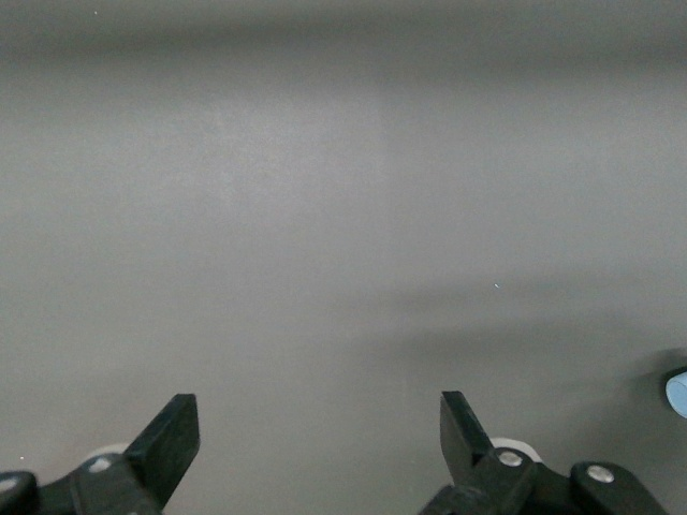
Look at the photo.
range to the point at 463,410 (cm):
13.3
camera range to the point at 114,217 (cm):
55.3
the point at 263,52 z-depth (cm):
52.4
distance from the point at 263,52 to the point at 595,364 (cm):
61.7
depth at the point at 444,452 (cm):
14.5
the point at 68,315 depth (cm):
57.2
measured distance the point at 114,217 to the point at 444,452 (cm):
54.9
